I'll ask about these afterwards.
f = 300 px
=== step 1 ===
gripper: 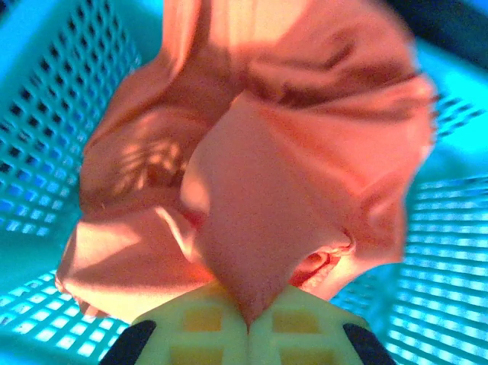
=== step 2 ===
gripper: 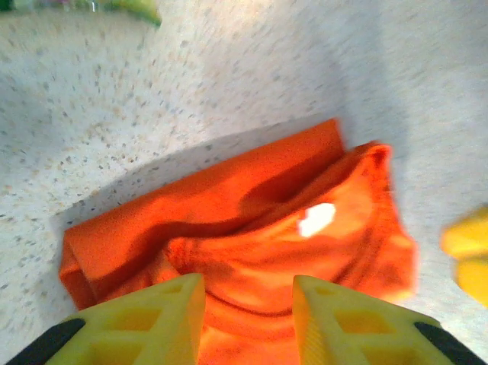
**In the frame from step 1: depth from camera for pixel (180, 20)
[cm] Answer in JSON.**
{"estimate_cm": 21.3}

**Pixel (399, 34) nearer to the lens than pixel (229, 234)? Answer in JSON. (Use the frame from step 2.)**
{"estimate": false}

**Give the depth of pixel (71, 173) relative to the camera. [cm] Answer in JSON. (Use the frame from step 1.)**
{"estimate_cm": 22.4}

